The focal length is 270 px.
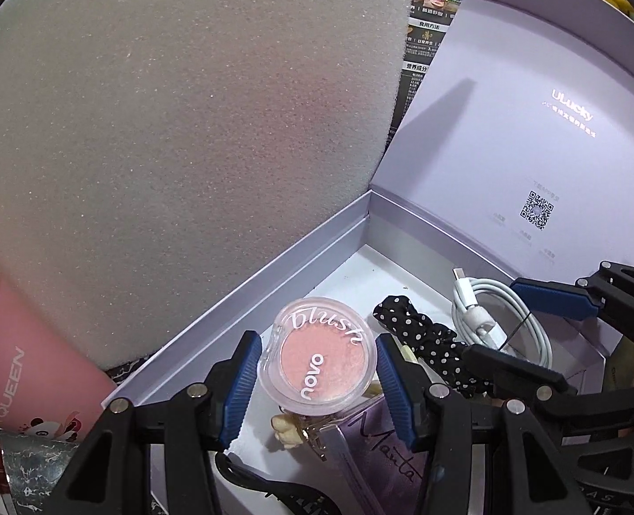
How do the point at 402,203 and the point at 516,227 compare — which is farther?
the point at 402,203

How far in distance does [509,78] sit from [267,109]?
17.1cm

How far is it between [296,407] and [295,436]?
0.024 metres

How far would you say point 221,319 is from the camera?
0.137m

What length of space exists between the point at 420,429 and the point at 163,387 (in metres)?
0.128

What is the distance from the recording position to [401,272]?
0.210 meters

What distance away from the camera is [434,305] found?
0.191 metres

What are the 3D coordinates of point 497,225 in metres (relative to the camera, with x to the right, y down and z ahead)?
(0.114, -0.021, 0.144)

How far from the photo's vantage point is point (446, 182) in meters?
0.160

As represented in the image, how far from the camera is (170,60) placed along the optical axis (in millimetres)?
72

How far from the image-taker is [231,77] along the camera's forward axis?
90 millimetres

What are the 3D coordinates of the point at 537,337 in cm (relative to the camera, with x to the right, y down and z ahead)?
(13.0, 4.5, 11.6)

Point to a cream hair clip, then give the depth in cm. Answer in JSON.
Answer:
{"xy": [289, 429], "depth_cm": 10.8}

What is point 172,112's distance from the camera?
87 mm

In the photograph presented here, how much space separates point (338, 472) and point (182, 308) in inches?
5.50

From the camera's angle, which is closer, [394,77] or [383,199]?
[394,77]

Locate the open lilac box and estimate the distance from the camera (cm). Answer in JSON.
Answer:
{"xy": [271, 273], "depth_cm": 15.2}

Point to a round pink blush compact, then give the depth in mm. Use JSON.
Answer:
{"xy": [318, 366], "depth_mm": 110}

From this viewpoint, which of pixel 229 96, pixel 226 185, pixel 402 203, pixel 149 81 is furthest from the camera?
pixel 402 203

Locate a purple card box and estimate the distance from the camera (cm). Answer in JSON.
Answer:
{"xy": [387, 469], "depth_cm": 9.1}

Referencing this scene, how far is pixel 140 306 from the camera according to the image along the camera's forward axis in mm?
138
